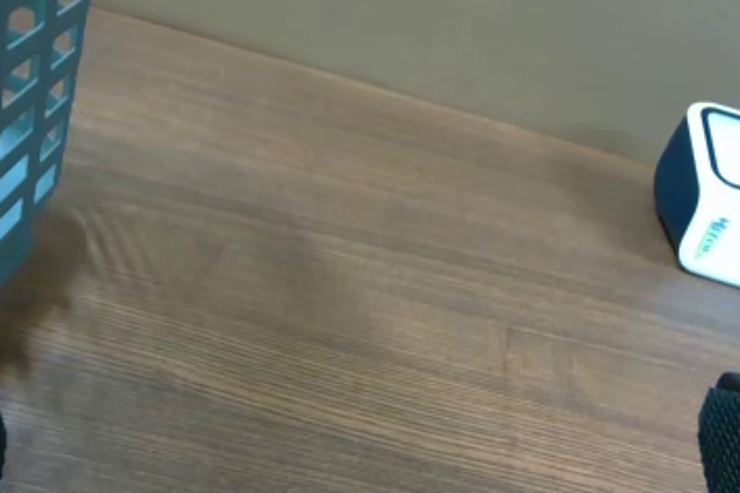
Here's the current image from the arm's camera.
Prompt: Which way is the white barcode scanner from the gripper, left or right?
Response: right

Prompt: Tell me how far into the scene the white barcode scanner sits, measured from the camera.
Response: 17.9 in

